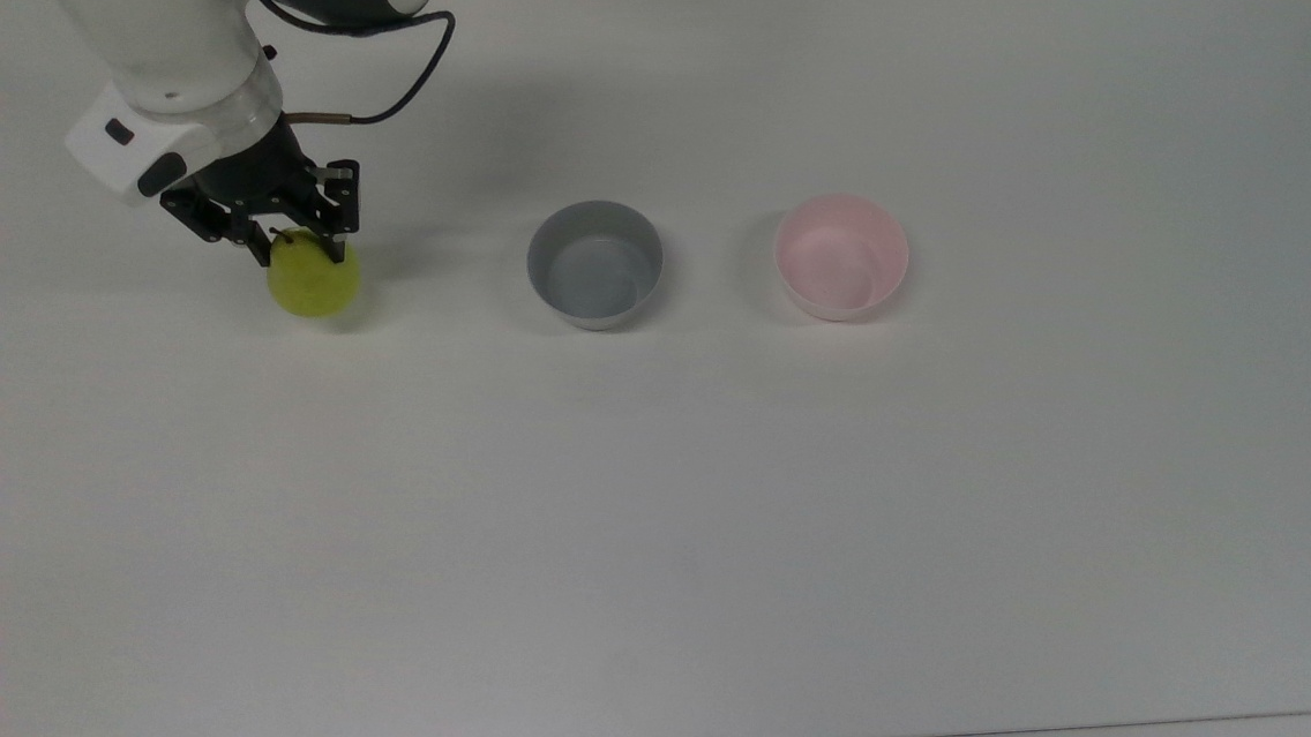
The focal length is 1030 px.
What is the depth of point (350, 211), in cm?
77.6
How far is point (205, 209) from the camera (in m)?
0.79
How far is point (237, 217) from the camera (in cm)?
75.7
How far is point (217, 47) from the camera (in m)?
0.60
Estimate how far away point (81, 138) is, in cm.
62.9
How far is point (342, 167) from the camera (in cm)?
75.9
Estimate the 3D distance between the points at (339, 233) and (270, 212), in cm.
6.2
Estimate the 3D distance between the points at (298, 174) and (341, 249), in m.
0.10
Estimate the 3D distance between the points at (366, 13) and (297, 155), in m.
0.17
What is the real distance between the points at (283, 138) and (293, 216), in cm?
8.1
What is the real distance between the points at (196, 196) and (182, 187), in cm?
1.3
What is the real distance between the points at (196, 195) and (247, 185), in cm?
8.3
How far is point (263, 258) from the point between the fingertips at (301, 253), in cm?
2.9
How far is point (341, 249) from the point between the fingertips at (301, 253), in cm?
3.7
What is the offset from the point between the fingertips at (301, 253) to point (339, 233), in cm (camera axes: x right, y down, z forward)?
3.8, -1.4, -1.8
